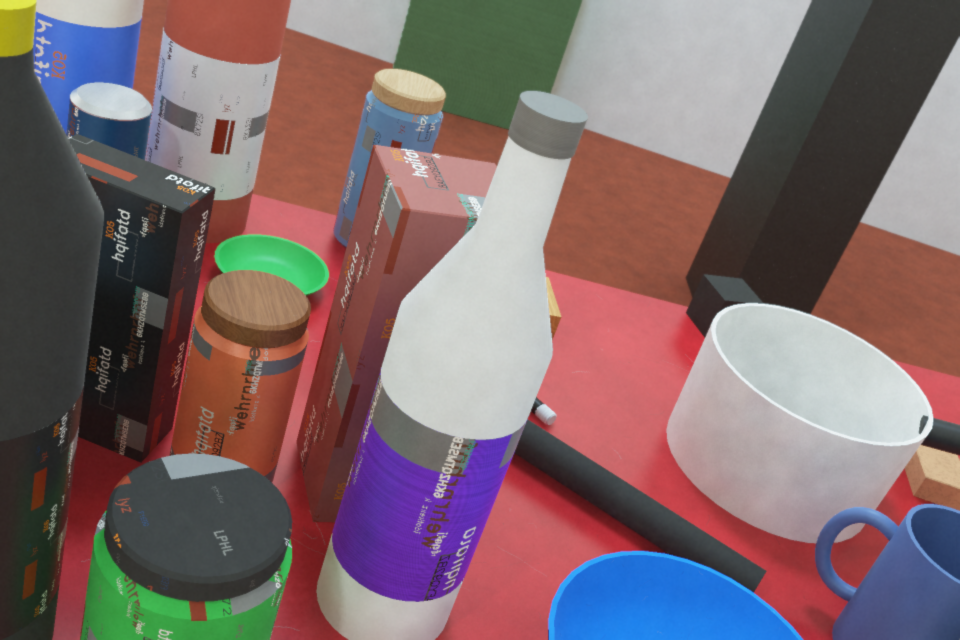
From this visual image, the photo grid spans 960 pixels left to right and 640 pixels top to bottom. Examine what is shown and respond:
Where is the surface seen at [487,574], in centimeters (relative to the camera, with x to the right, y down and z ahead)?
(0.4, 15.3, 63.4)

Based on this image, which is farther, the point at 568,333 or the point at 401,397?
the point at 568,333

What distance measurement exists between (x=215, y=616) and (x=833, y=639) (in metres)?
0.416

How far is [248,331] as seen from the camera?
0.551 metres

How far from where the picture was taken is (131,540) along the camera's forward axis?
0.439 m

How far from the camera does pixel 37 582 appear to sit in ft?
1.502

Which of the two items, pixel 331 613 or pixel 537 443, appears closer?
pixel 331 613

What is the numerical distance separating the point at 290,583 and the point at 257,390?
109 mm

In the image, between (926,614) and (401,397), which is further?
(926,614)

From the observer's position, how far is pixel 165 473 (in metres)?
0.477

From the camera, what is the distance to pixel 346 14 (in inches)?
153.92

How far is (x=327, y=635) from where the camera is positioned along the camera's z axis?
0.561m

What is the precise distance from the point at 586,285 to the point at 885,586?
429 millimetres

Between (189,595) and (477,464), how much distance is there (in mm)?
142

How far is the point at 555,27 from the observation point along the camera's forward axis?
139.65 inches

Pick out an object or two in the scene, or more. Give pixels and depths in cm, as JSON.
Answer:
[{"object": "pot", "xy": [783, 449], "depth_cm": 71.8}, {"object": "bowl", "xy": [274, 260], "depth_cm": 85.6}]

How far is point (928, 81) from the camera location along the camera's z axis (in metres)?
2.456

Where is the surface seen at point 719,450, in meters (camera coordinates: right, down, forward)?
(0.170, 0.093, 0.750)
